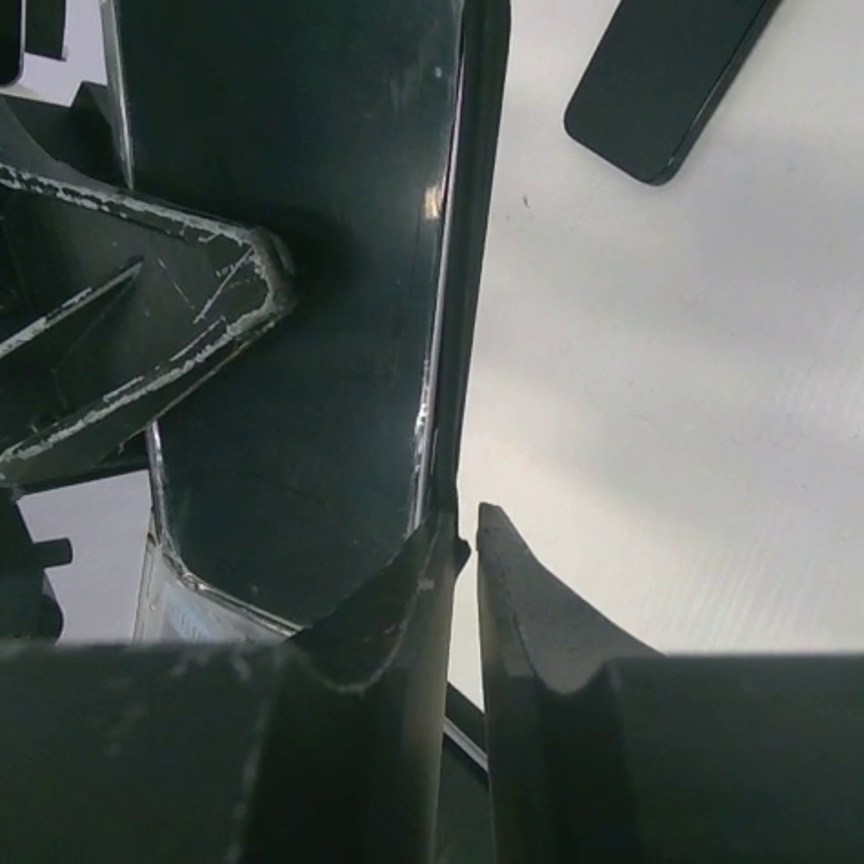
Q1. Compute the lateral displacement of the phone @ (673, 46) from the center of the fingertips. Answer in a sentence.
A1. The left-right offset of the phone @ (673, 46) with respect to the end effector is 90 mm right.

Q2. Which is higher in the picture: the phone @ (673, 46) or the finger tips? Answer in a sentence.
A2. In the picture, the phone @ (673, 46) appears higher than the finger tips.

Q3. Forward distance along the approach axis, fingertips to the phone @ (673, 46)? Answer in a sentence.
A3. Along where the gripper points, the separation between its tips and the phone @ (673, 46) is 241 mm.

